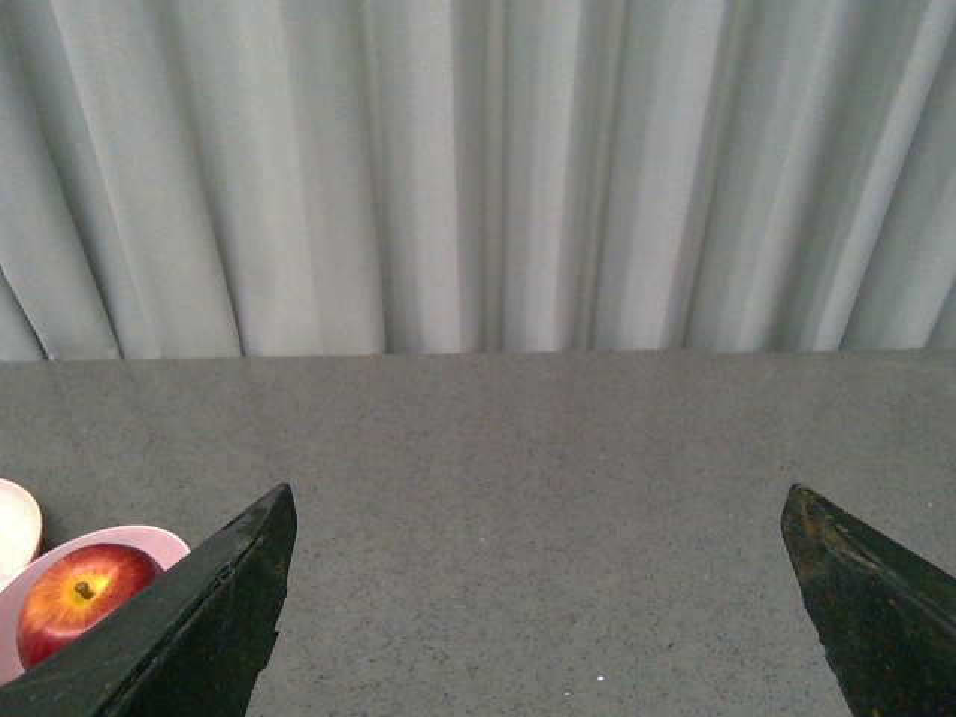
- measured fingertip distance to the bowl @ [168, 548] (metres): 0.396
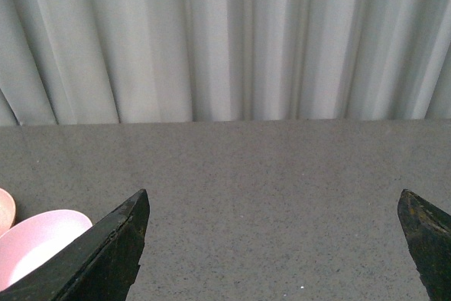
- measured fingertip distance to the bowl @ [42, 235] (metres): 0.436
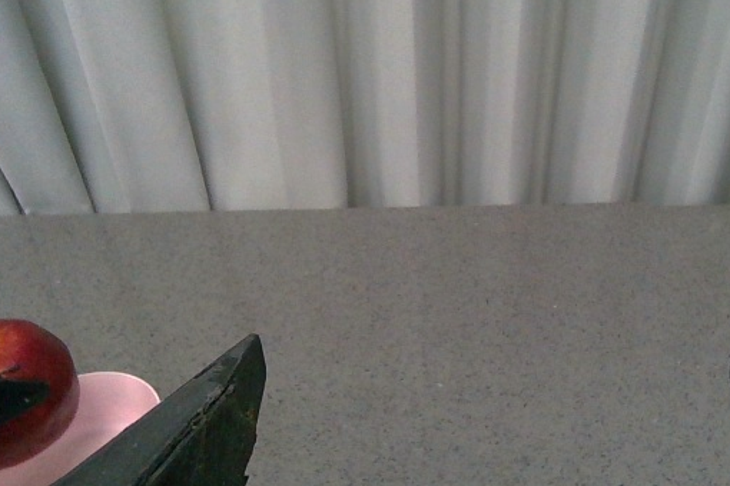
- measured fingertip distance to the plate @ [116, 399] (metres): 0.411
